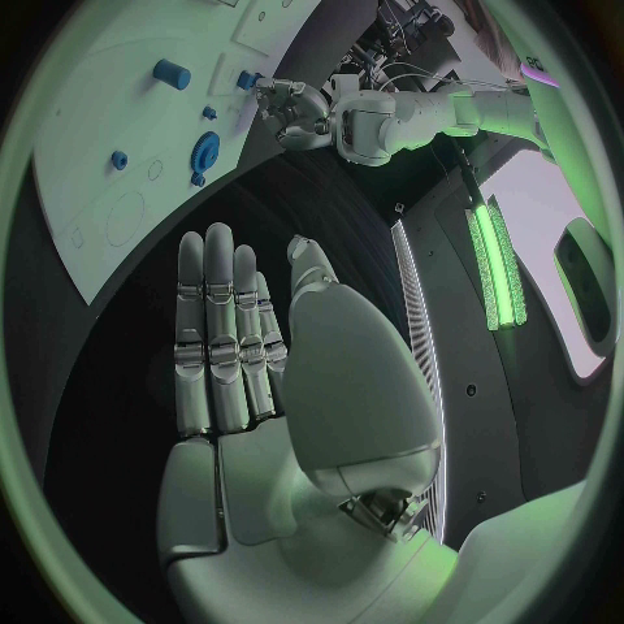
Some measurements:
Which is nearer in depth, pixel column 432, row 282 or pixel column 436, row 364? pixel column 436, row 364
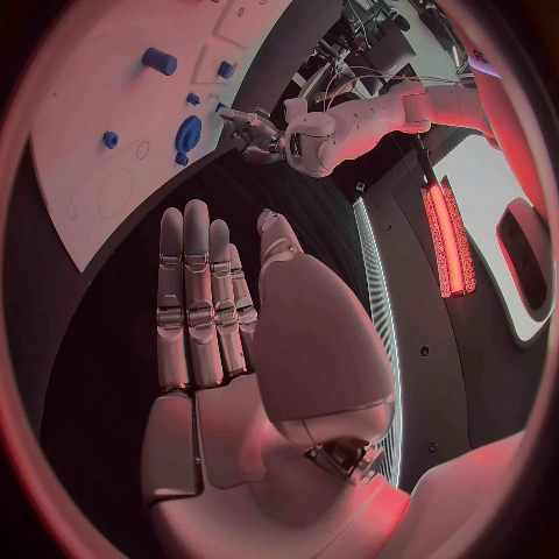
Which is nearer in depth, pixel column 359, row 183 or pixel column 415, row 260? pixel column 415, row 260
